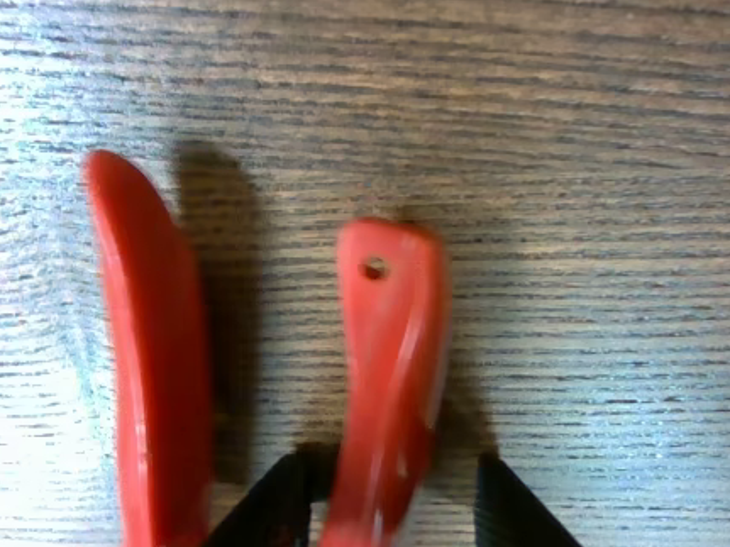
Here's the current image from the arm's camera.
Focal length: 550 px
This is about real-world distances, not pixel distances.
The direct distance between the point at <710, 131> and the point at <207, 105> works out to 0.069m.
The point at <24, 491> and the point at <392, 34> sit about 0.103m from each other.
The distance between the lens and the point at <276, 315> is 0.087m.
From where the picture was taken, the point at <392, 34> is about 0.071m away.
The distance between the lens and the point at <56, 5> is 0.073m.
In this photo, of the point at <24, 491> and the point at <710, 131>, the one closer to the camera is the point at <710, 131>.
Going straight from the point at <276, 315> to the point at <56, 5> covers 0.051m.
